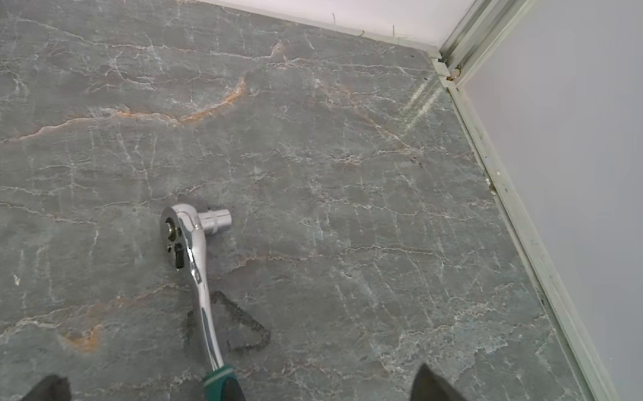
**Work out how far the spot at pixel (302, 365) is from the camera's viewpoint. Measure in meters.**
About 0.229 m from the camera.

**Pick the farther one: the spot at pixel (143, 123) or the spot at pixel (439, 116).**
The spot at pixel (439, 116).

**What is the distance between the spot at pixel (143, 123) and the spot at pixel (439, 116), measured point to point? Measure in meters.**
About 0.274 m.

**Estimate the camera's range to the spot at pixel (427, 68). Measure in meters.**
Its depth is about 0.444 m.

**I'd like the distance from the camera to the spot at pixel (540, 27). Measure in meters.**
About 0.429 m from the camera.

